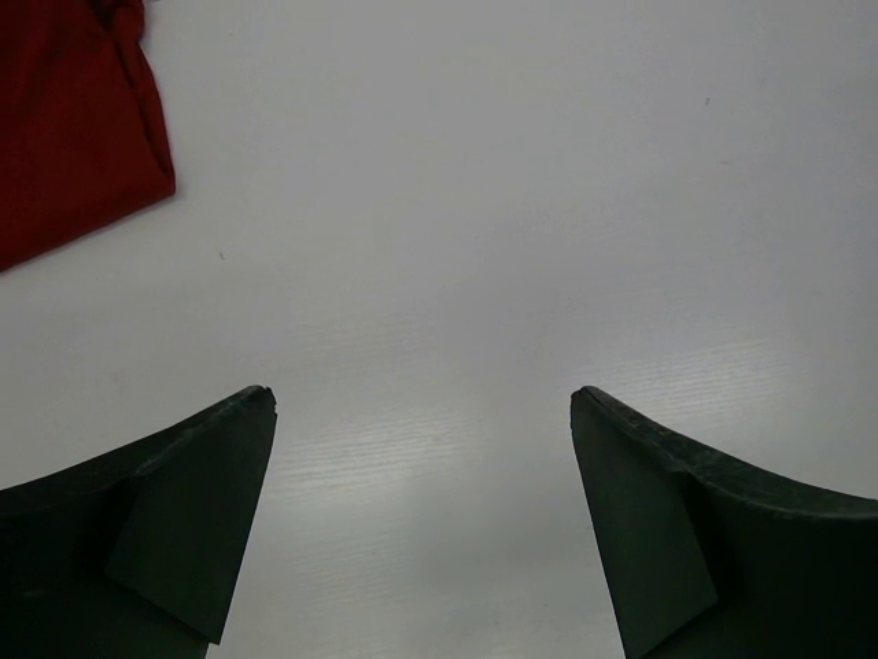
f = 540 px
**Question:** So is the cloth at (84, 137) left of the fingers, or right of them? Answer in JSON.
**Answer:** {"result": "left"}

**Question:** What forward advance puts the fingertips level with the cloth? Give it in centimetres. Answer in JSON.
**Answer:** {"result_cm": 27.5}

